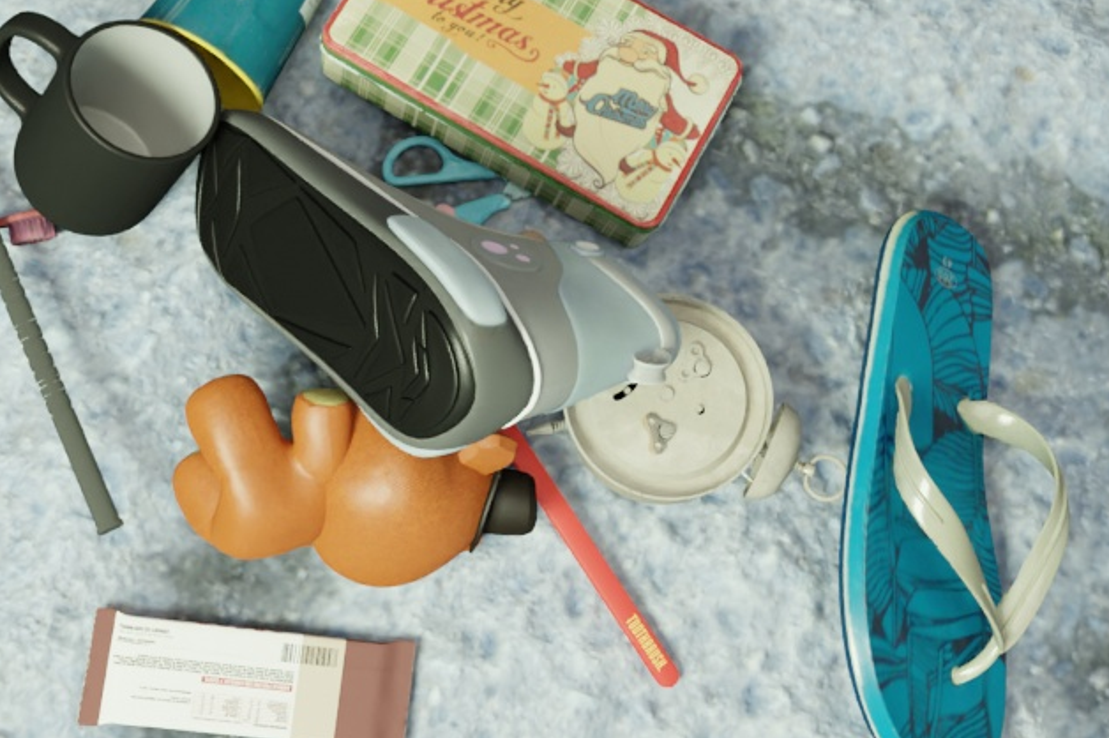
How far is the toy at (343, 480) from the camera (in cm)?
77.8
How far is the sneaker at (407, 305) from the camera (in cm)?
79.6
